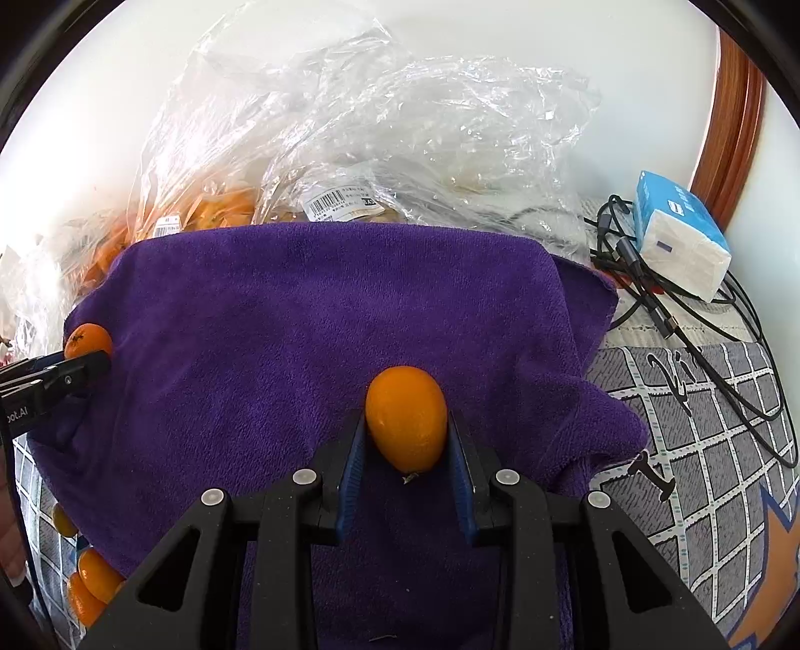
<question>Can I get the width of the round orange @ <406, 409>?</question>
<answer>2.9 cm</answer>
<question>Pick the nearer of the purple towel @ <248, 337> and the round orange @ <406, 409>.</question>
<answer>the round orange</answer>
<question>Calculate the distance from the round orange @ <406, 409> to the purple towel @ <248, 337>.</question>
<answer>10.9 cm</answer>
